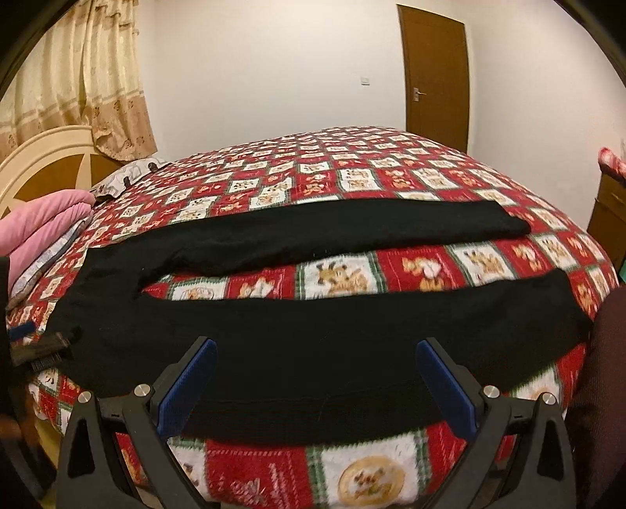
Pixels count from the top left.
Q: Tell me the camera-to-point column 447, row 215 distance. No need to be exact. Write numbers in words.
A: thirty centimetres
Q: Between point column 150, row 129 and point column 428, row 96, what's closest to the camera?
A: point column 150, row 129
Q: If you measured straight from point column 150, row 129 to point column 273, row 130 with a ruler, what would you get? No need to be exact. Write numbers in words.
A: one hundred thirteen centimetres
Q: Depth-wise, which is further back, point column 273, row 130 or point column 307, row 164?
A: point column 273, row 130
